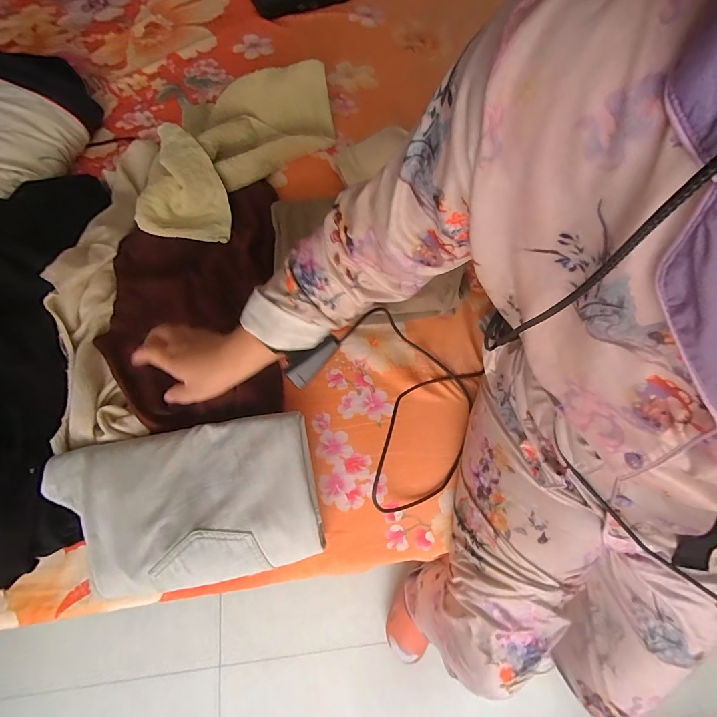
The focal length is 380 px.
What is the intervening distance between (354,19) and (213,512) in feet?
3.537

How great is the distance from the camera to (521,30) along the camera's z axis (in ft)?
0.539

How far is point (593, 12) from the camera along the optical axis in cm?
14.8

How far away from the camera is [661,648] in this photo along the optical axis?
45.8 cm

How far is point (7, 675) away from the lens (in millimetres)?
930

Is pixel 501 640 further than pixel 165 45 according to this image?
No

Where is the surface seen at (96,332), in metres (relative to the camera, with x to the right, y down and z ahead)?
(-0.364, -0.036, 0.543)

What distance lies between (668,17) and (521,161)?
7.3 centimetres

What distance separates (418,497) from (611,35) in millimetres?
495

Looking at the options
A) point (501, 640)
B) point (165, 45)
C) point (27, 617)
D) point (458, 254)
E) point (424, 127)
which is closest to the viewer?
point (424, 127)

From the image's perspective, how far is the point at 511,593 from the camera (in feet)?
1.446

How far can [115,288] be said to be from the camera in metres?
0.572

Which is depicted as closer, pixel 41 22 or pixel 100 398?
pixel 100 398

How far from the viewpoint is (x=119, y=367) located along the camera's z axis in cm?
52.7

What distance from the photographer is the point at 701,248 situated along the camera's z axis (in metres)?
0.161

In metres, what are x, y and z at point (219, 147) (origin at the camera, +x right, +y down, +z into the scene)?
(-0.230, -0.353, 0.639)

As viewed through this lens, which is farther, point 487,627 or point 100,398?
point 100,398

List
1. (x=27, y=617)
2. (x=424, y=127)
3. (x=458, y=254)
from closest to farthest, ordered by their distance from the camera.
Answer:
(x=424, y=127) < (x=458, y=254) < (x=27, y=617)

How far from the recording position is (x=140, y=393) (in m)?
0.516

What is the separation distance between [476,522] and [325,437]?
0.225 m

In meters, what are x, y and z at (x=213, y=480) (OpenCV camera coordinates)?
(-0.176, 0.149, 0.480)

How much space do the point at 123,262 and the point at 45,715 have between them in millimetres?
1082

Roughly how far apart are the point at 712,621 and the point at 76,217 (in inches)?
39.74
